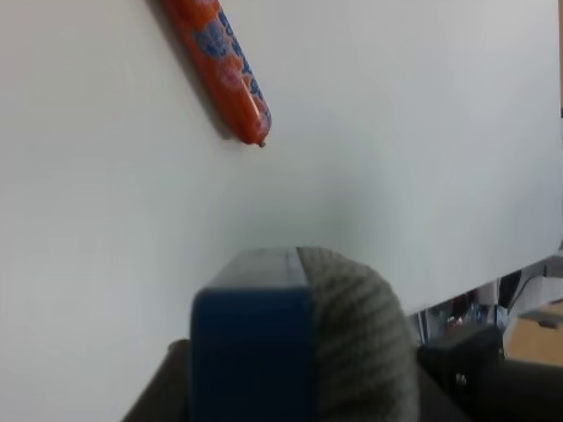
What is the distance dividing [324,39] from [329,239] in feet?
0.502

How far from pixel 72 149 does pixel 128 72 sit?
0.059 m

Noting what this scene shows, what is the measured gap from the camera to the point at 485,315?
1127 mm

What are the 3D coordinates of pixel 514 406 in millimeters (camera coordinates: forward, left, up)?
(555, -170, -143)

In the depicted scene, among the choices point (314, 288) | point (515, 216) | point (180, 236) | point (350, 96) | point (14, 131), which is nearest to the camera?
point (314, 288)

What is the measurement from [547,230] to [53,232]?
656 mm

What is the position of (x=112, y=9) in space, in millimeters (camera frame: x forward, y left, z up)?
(427, 96, 115)

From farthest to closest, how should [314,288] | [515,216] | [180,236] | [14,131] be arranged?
[515,216] → [180,236] → [14,131] → [314,288]

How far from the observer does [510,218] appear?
81.8 cm

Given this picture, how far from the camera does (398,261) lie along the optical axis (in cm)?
65.4

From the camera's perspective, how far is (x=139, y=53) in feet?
1.450

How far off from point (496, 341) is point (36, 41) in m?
0.475

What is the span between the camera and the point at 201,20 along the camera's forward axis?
44.7cm

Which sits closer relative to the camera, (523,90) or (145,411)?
(145,411)

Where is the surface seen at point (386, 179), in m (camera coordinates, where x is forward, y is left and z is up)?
(0.639, -0.090, 0.027)

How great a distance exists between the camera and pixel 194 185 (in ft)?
1.565

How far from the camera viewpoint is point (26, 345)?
392mm

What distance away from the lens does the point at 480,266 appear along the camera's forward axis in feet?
2.525

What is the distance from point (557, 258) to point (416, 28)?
0.803 m

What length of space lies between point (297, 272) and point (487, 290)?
1085mm

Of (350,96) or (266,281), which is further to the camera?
(350,96)

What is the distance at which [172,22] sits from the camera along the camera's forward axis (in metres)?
0.459

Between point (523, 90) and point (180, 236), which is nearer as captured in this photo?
point (180, 236)
